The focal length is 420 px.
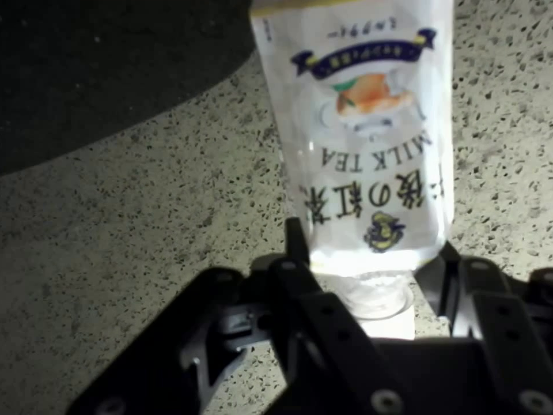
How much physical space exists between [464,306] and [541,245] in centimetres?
14.8

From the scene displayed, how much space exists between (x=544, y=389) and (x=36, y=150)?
0.249 meters

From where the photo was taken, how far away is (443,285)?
136 millimetres

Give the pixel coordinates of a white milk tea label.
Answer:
[375,143]

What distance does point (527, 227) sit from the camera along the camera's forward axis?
0.227m

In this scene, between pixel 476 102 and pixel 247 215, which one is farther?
pixel 247 215

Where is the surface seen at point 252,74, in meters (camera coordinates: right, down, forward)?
(-0.015, -0.081, 0.258)

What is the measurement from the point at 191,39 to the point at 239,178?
0.116 meters

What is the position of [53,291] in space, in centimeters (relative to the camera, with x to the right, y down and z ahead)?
(-17.3, 6.5, 33.1)

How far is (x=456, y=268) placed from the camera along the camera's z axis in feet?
0.426

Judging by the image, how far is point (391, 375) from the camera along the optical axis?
7.5 centimetres

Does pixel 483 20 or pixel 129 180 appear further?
pixel 129 180

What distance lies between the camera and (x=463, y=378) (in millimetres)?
85

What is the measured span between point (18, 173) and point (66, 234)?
0.193 feet

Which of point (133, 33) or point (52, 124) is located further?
point (52, 124)

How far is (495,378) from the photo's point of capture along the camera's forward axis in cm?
7.6

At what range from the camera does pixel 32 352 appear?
1.144 feet

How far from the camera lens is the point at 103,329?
12.72 inches
